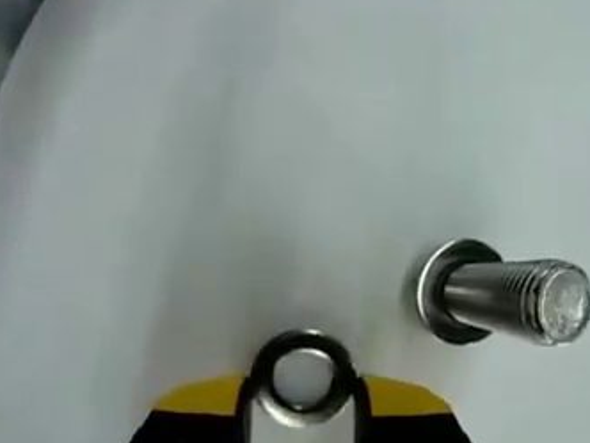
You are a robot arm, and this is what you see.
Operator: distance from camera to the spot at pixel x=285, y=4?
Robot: Roughly 148 mm from the viewpoint.
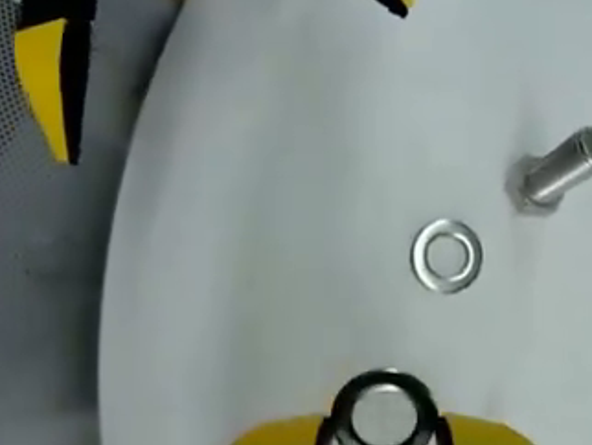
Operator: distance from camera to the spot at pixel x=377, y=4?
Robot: Roughly 217 mm from the viewpoint.
